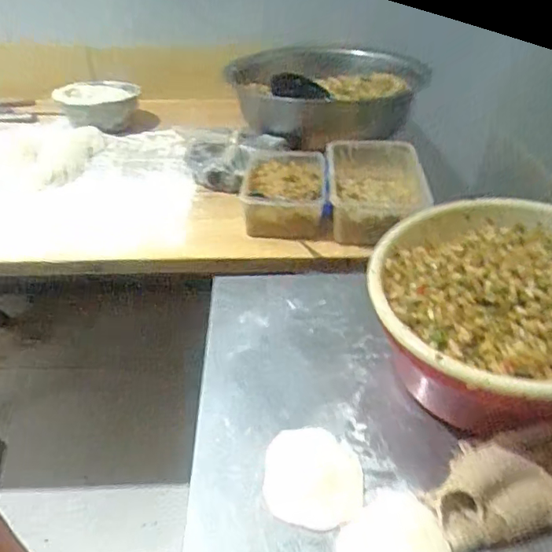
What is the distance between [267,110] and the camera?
1106 mm

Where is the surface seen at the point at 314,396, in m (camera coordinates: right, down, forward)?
(0.043, 0.135, 0.571)

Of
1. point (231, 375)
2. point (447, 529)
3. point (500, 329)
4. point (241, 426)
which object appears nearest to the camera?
point (447, 529)

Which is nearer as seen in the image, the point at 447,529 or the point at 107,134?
the point at 447,529

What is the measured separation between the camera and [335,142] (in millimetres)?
1033

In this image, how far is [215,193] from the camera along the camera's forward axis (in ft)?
3.462

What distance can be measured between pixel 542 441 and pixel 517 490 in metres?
0.064

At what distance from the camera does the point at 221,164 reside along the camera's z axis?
1056 mm

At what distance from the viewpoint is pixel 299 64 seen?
56.67 inches

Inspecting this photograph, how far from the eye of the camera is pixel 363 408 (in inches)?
21.93

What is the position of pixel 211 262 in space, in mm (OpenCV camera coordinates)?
(-114, -24, 896)

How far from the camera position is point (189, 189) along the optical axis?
1136mm

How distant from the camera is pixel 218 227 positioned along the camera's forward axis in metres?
0.936

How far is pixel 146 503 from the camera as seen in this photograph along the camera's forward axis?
1.234 m

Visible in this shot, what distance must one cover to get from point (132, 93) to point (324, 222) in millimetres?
691

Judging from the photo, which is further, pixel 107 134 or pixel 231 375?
pixel 107 134

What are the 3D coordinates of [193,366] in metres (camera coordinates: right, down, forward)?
(-0.191, 0.207, 1.177)

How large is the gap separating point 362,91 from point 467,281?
898 millimetres

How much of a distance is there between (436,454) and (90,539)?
1.001m

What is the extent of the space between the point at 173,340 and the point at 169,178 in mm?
363

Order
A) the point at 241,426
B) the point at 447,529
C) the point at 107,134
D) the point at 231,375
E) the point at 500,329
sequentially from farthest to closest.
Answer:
the point at 107,134, the point at 231,375, the point at 241,426, the point at 500,329, the point at 447,529

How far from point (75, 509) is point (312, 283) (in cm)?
91.1

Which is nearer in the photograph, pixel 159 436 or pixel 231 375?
pixel 231 375
